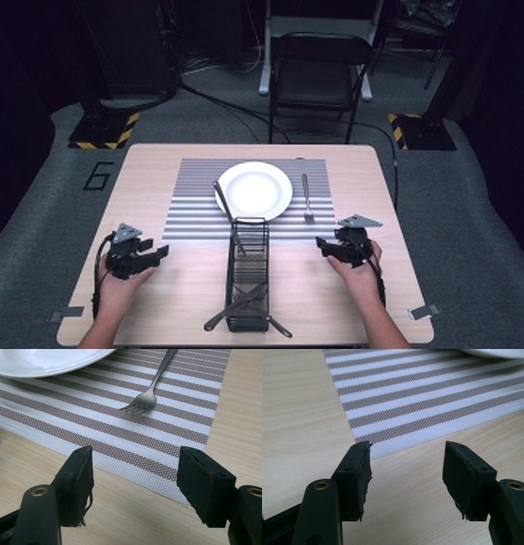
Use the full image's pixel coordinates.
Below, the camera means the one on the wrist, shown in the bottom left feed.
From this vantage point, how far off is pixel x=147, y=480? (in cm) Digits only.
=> 15.1
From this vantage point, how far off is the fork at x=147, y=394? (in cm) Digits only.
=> 20.1
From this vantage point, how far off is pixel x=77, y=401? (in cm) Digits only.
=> 20.4
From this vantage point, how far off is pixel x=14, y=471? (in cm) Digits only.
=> 16.0
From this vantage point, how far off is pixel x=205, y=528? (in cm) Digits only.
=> 13.1
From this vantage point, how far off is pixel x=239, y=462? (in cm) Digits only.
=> 15.8
